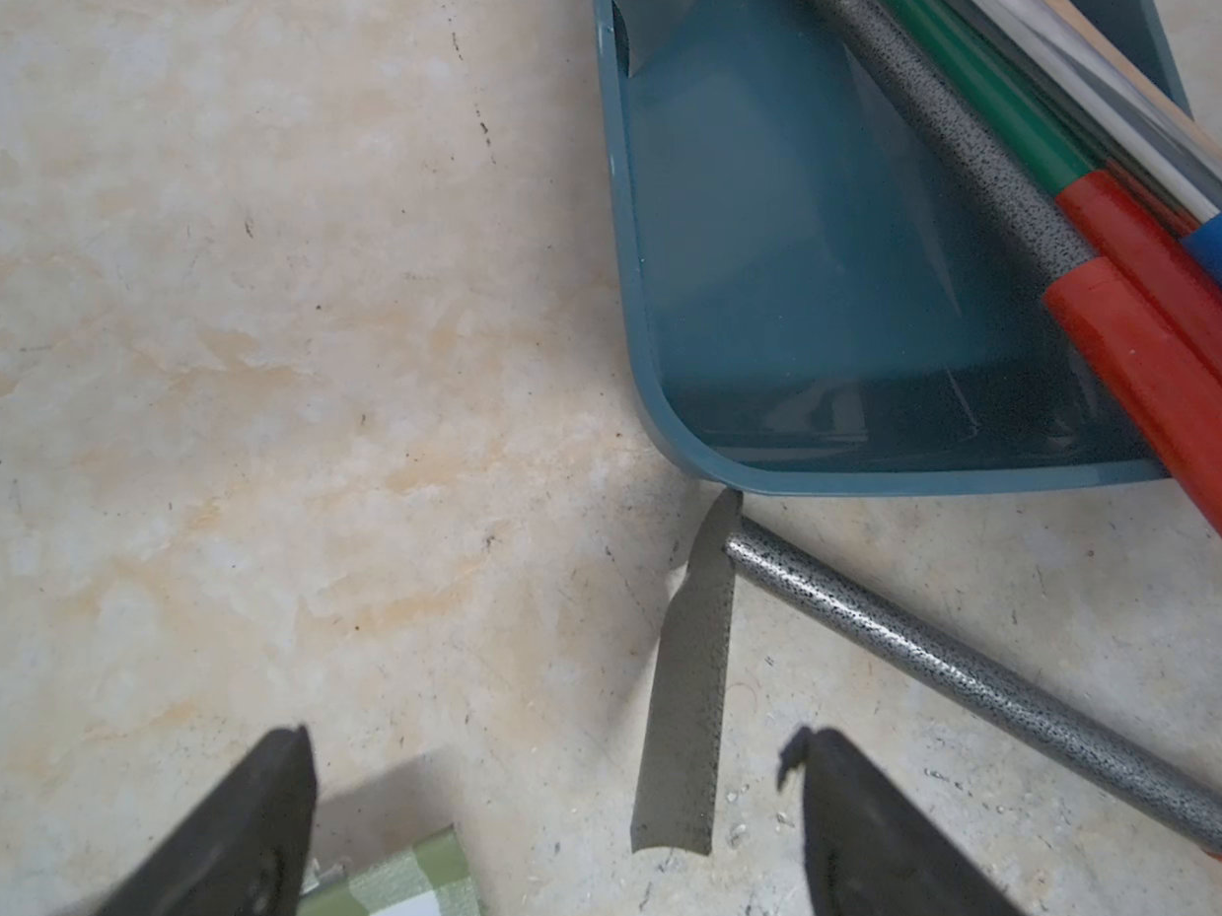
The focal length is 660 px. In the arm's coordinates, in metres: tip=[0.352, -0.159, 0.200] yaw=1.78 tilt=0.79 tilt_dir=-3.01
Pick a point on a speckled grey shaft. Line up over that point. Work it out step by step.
Speckled grey shaft: pixel (969, 677)
Where the gripper would land: (500, 658)
Offset right in the image ≈ 0.179 m
Offset up in the image ≈ -0.006 m
Image right, in the arm's axes = (cos(yaw), sin(yaw)) = (cos(1.78), sin(1.78)) = (-0.208, 0.978)
Image up, in the arm's axes = (-sin(yaw), cos(yaw)) = (-0.978, -0.208)
Move = offset right · image right + offset up · image up = 0.179 · (-0.208, 0.978) + (-0.006) · (-0.978, -0.208) = (-0.031, 0.176) m
New position = tip + move = (0.352, -0.159) + (-0.031, 0.176) = (0.321, 0.017) m
Length of the move = √((-0.031)² + 0.176²) = 0.179 m
Lined up before moving (within 0.02 m)? 0.179 ≥ 0.02, so no
